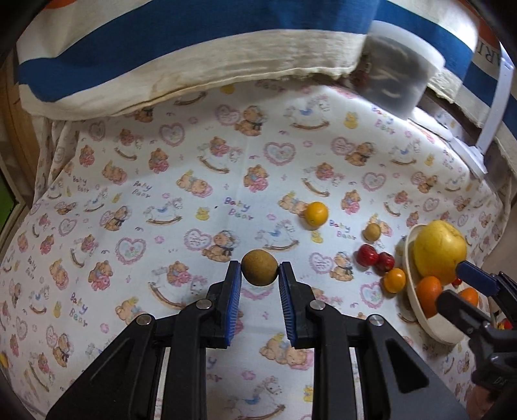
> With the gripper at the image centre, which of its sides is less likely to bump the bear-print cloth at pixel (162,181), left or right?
right
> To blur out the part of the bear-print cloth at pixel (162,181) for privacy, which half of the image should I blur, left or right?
left
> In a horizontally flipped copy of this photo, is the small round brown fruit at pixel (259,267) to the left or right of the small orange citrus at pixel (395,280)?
right
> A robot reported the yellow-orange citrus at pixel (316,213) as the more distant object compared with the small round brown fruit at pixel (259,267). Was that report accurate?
yes
